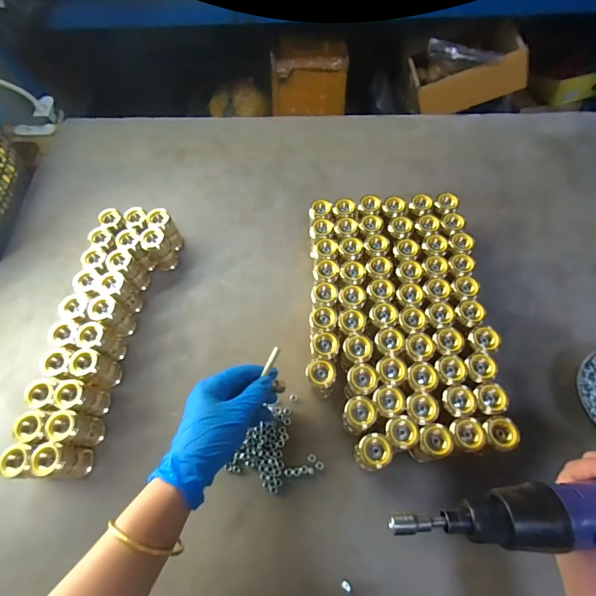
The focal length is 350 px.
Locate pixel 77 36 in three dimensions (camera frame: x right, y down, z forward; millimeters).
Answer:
(-762, -905, 1222)

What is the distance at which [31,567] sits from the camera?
36.6 cm

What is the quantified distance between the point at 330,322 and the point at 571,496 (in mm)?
250

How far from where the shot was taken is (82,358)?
1.305 feet

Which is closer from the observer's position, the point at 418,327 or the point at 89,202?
the point at 418,327

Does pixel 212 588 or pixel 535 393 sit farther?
pixel 535 393

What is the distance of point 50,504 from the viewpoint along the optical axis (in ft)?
1.26

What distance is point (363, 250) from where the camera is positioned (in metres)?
0.45

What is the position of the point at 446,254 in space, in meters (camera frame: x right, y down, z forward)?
(0.186, -0.055, 0.441)

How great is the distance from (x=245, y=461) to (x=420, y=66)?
1226 millimetres

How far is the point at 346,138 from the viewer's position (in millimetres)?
611

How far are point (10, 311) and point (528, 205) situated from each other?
2.493 feet

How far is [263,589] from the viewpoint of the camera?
0.34 meters

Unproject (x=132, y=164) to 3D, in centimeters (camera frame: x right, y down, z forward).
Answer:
(-27.8, -22.3, 59.1)

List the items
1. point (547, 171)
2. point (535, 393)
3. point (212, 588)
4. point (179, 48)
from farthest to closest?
1. point (179, 48)
2. point (547, 171)
3. point (535, 393)
4. point (212, 588)

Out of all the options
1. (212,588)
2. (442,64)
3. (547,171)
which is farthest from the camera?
(442,64)

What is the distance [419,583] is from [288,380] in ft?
0.77

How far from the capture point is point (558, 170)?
554 millimetres

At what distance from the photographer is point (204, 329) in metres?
0.47

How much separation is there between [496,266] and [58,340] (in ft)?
1.88

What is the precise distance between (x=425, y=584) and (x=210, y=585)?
20.7cm

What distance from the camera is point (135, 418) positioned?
0.42 metres

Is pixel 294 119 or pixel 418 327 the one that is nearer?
pixel 418 327
